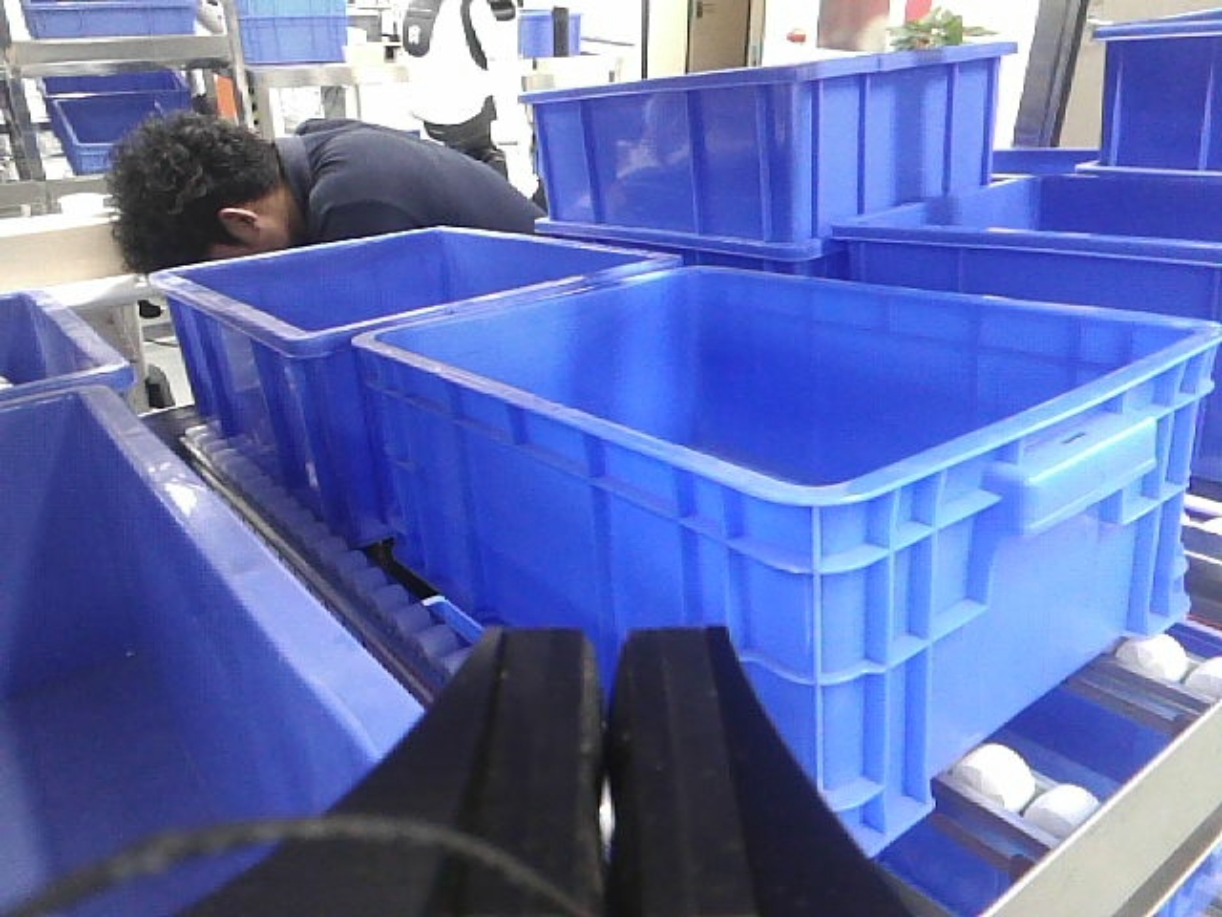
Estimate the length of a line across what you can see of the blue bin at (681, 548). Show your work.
Actual size ≈ 47.8 cm
Opposite edges: (393, 518), (1185, 602)
Apparent size = √((1185 - 393)² + (602 - 518)²) = 796 px
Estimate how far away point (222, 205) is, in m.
1.423
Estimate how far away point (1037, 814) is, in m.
0.426
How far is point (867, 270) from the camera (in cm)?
84.4
